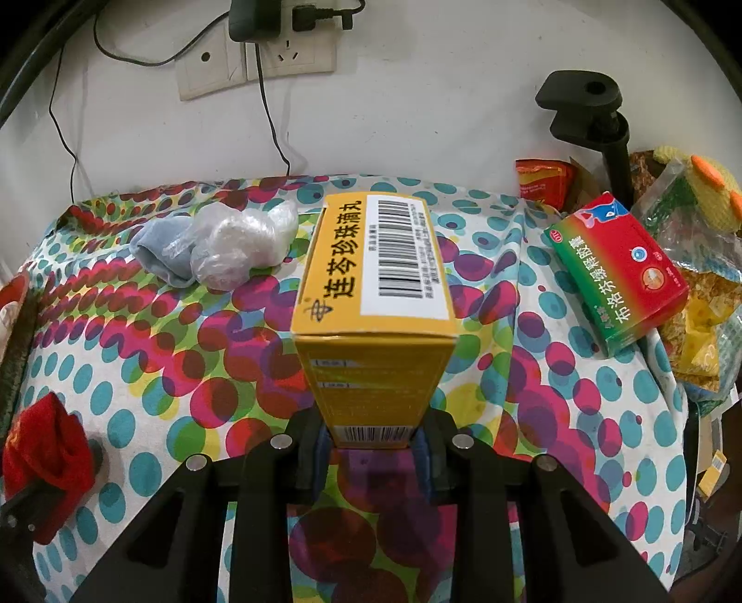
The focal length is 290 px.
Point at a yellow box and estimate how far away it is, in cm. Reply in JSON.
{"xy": [374, 329], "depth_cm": 4.8}
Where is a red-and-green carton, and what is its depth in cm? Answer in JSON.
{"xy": [598, 262], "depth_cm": 14.5}
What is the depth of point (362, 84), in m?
0.198
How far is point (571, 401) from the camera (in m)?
0.123
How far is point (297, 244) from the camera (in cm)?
20.1
